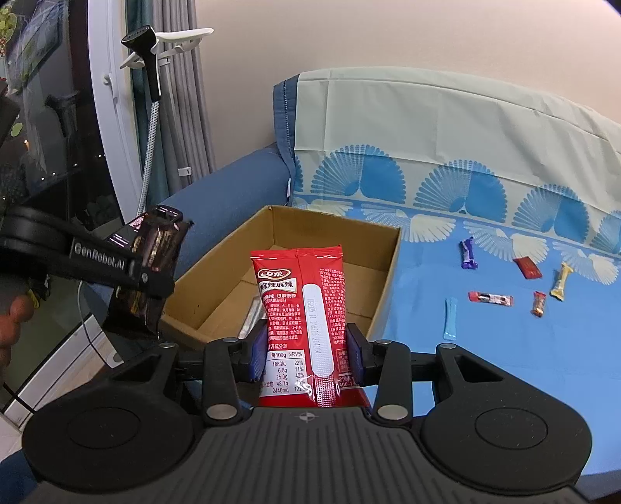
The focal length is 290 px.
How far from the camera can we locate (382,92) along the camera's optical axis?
0.655 m

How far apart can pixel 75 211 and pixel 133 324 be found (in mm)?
1331

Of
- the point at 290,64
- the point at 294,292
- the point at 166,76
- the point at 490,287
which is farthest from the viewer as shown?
the point at 290,64

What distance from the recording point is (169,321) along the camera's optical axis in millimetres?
329

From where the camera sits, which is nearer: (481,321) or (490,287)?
(481,321)

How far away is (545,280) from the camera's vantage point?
513 mm

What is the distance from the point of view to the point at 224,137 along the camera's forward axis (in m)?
1.082

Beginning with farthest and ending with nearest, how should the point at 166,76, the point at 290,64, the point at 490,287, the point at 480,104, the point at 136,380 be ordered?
the point at 290,64 > the point at 166,76 > the point at 480,104 > the point at 490,287 > the point at 136,380

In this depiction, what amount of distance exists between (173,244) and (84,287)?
27.1 centimetres

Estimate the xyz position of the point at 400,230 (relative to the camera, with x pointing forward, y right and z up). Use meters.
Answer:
(0.485, 0.158, 0.049)

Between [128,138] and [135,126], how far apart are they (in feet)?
0.434

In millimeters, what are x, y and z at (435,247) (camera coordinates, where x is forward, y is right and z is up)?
(650, 304, 29)

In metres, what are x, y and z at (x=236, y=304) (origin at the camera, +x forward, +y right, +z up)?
(0.488, -0.124, -0.077)

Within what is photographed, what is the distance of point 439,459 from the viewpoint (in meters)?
0.040

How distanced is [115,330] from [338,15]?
38.71 inches

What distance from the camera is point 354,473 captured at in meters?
0.040

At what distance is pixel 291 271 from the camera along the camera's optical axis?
0.508 feet

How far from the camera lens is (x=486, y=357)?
39.3 cm

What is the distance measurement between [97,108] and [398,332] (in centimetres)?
124.2

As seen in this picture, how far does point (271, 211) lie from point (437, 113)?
493mm

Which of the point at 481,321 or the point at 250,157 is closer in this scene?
the point at 481,321

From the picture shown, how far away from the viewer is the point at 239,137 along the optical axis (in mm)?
1059

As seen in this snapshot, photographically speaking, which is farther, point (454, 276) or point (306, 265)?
point (454, 276)
